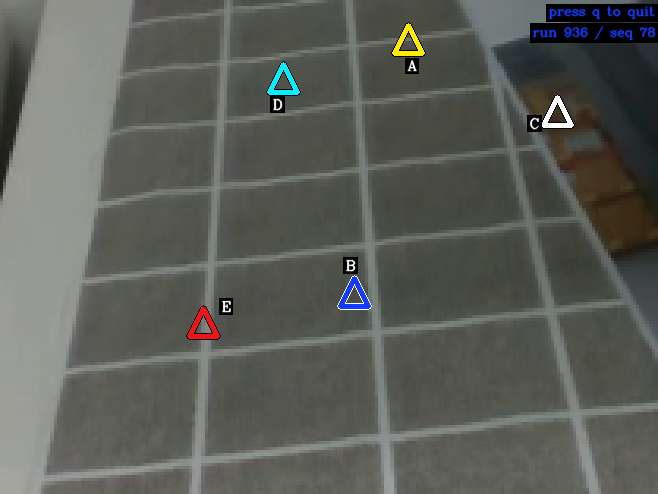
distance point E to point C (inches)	5
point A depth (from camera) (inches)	19
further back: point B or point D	point D
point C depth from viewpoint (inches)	17
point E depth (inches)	15
